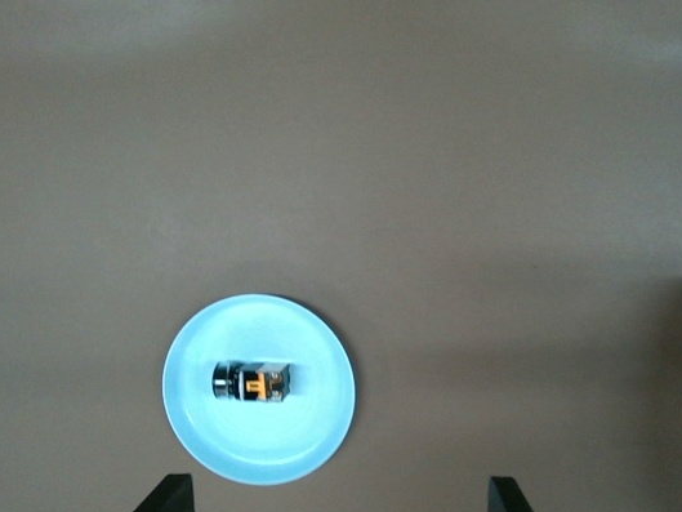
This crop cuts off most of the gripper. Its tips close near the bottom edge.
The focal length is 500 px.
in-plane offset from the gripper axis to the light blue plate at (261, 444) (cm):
left: 10.1 and down: 9.4
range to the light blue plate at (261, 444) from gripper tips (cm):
35.1
